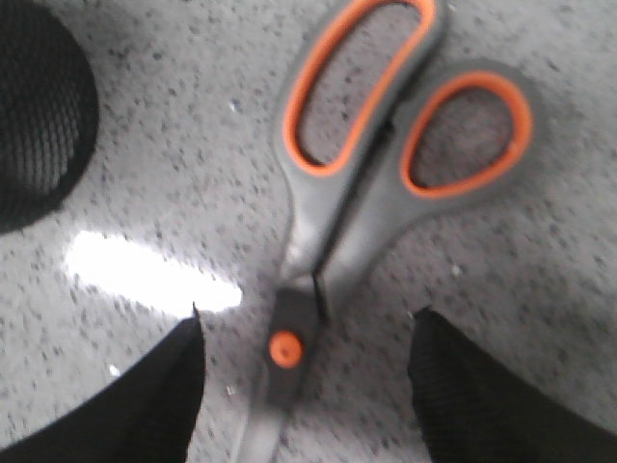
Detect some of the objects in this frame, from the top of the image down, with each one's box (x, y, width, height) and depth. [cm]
1. black mesh cup: [0, 0, 98, 232]; 14.7 cm
2. gray and orange scissors: [231, 0, 313, 463]; 14.5 cm

